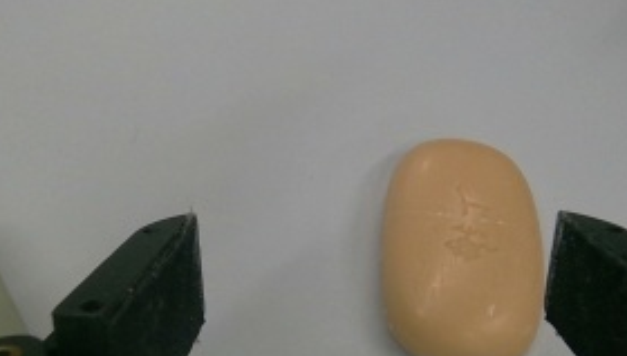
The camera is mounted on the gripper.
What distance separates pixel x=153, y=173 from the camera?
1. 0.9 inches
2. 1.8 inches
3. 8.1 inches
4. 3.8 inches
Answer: 3
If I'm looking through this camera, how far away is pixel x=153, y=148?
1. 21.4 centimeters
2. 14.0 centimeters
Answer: 1
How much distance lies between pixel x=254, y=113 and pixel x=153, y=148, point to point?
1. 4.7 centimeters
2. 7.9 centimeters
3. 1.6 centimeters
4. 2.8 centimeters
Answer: 1
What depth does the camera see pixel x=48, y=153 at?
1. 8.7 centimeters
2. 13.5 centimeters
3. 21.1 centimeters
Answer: 3
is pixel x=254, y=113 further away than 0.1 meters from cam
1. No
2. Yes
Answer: 2
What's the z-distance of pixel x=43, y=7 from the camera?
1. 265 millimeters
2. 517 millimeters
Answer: 1
